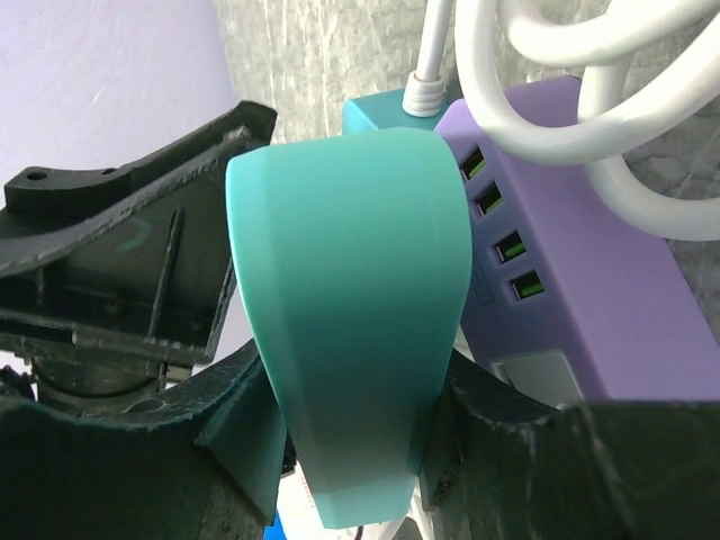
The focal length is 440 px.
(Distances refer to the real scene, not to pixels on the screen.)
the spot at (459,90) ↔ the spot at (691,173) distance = 7.8 cm
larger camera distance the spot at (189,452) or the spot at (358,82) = the spot at (358,82)
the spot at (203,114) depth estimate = 63.7 cm
